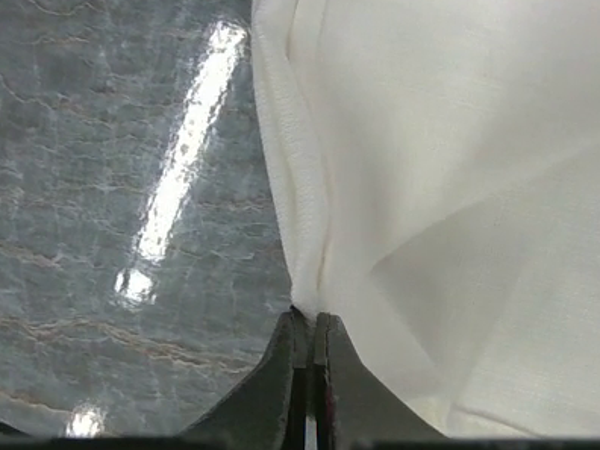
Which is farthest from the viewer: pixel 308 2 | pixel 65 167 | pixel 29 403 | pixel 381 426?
pixel 29 403

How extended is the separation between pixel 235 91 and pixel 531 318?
129 millimetres

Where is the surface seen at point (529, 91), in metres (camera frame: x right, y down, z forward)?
(0.073, -0.043, 0.188)

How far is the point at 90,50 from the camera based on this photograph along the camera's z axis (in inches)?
8.13

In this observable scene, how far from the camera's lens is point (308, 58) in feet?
0.64

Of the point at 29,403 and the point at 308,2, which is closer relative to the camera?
the point at 308,2

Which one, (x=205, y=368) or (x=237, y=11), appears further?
(x=205, y=368)

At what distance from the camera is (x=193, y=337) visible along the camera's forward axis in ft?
0.73

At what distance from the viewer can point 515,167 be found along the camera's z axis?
194 millimetres

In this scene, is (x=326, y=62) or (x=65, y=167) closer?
(x=326, y=62)

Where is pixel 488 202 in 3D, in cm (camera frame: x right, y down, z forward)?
(6.4, -0.8, 19.8)

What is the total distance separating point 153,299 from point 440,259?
10.6 centimetres

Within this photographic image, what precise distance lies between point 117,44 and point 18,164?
0.06 m

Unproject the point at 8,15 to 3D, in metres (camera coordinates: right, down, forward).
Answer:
(-0.100, -0.072, 0.208)

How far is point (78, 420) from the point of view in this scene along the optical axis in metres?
0.24

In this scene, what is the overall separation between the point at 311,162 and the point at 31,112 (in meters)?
0.10

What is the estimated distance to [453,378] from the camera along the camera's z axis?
0.21 m

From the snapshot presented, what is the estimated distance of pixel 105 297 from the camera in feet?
0.74

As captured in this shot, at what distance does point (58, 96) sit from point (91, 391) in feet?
0.37

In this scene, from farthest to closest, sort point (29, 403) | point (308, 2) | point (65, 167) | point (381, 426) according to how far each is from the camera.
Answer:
point (29, 403)
point (65, 167)
point (308, 2)
point (381, 426)

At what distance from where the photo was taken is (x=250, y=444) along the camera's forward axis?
0.07m

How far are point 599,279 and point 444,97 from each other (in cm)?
8.2

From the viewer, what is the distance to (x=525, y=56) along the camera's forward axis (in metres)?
0.19
